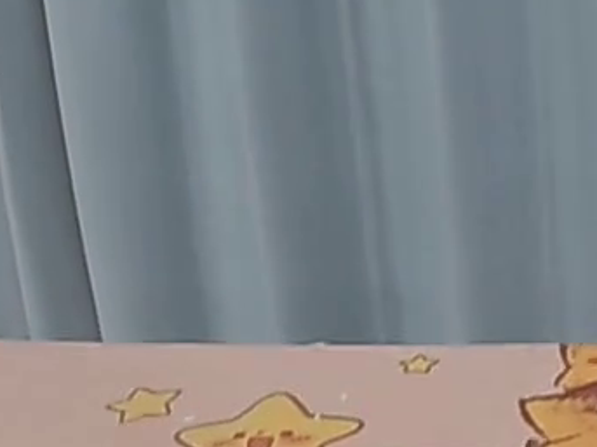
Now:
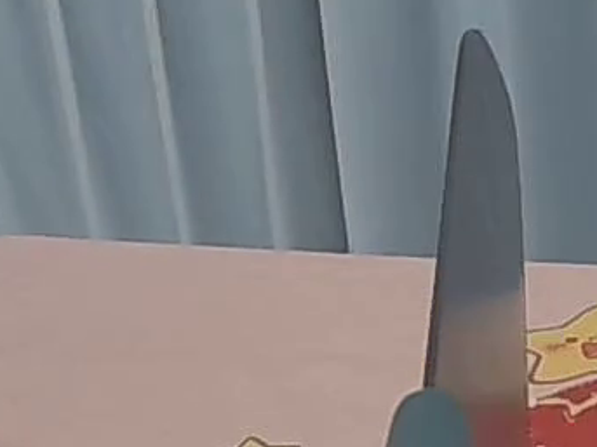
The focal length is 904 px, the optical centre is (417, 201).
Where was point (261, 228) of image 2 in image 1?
[8, 292]
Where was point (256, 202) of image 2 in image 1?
[3, 265]
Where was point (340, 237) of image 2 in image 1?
[90, 302]
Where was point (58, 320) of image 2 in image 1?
out of view
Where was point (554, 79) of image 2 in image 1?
[294, 133]
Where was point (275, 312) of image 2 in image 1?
out of view
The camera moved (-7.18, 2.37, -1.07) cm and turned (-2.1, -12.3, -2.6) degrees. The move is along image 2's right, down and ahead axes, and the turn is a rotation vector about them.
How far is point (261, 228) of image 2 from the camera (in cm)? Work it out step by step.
Same point in image 1: (8, 292)
Lens distortion: too large to triangulate
Depth: about 120.5 cm
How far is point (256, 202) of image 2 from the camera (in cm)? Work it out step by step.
Same point in image 1: (3, 265)
Lens distortion: too large to triangulate
Depth: about 119.7 cm
